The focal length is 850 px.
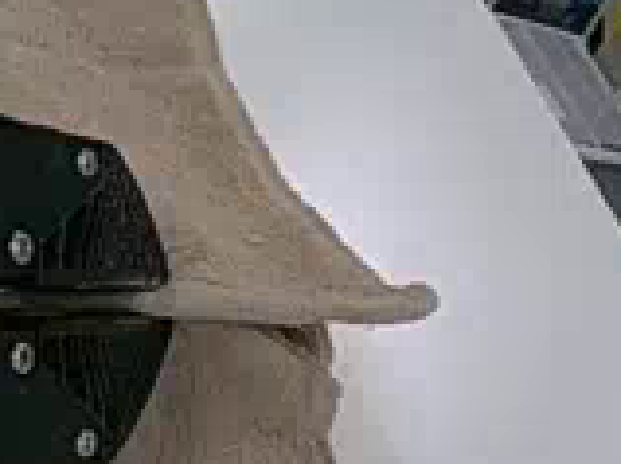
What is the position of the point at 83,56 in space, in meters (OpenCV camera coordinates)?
(-0.084, -0.066, 0.347)

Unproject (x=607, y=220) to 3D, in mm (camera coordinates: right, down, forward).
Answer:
(172, -7, 474)

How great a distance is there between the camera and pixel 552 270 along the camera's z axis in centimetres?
42.2

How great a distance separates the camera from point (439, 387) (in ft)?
1.11

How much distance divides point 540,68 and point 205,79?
7.019ft

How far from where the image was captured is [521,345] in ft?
1.23

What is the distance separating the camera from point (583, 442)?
0.35m

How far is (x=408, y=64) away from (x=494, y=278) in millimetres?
159

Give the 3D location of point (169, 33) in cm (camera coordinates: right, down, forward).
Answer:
(-5.6, -8.2, 37.2)

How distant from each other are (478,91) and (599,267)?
138mm

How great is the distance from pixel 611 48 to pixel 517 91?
7.274ft

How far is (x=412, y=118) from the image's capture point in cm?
46.4

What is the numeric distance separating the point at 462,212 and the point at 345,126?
0.07m

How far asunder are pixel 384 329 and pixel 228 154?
9.3 cm

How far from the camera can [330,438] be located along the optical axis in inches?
11.80

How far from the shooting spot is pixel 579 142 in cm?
216.5

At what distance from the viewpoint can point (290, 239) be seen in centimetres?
31.3

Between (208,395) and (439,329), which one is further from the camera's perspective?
(439,329)

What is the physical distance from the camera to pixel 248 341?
0.28m
